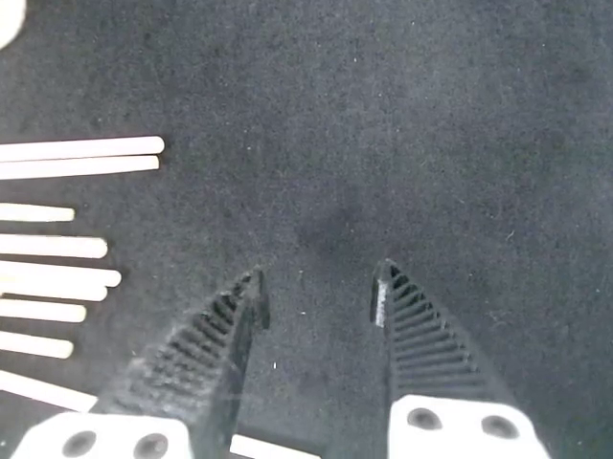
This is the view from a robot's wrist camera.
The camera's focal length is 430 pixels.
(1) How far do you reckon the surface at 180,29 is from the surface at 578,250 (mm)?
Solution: 168 mm
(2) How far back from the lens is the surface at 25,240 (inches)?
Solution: 6.2 in
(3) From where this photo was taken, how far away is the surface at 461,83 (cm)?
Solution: 16.1 cm
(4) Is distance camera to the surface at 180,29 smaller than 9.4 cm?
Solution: no
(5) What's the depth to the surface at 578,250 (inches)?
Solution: 6.4 in
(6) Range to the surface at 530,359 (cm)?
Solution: 16.4 cm
